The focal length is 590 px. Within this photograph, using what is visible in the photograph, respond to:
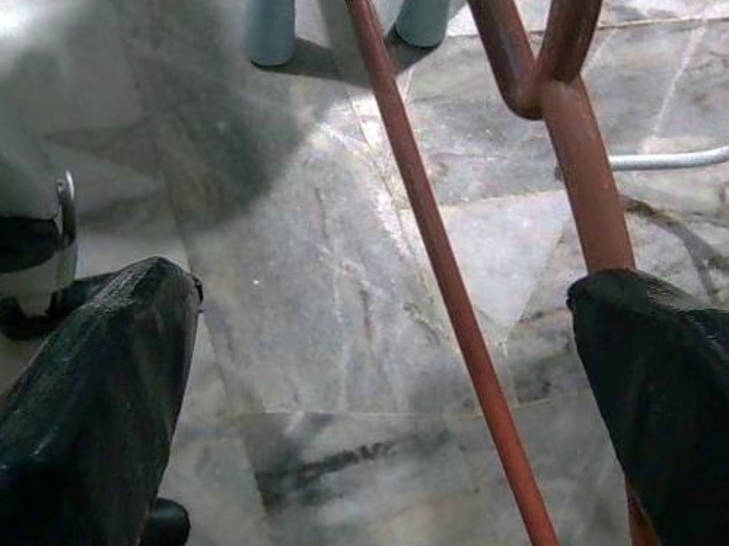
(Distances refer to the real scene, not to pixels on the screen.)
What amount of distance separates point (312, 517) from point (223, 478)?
0.12m

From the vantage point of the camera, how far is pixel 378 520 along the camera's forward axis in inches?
29.49

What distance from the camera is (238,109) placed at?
2.985 ft

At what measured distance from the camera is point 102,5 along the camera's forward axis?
36.96 inches

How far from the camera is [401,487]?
0.77 m

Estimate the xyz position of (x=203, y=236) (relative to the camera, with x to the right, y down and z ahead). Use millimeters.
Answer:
(-230, -52, 833)

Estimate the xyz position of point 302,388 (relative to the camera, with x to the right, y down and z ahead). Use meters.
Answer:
(-0.084, 0.153, 0.786)

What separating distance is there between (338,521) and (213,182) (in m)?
0.50

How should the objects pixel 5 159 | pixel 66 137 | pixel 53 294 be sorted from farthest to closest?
pixel 66 137
pixel 53 294
pixel 5 159

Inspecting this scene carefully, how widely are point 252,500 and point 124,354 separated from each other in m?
0.72

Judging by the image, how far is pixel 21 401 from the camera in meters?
0.06

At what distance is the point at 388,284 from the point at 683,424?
77.7 centimetres

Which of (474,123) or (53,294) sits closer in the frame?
(53,294)

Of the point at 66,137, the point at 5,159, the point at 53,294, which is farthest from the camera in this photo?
the point at 66,137

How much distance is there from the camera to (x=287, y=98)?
3.051ft

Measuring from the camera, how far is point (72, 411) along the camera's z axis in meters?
0.06

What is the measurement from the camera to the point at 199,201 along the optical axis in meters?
0.85

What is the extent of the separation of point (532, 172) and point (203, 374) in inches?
23.48

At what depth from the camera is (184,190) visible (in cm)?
85.3

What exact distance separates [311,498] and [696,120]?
91.2 centimetres

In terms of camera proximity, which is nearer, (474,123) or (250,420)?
(250,420)

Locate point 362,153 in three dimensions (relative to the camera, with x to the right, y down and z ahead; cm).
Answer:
(-0.5, -18.5, 91.5)

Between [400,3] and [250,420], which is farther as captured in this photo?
[400,3]
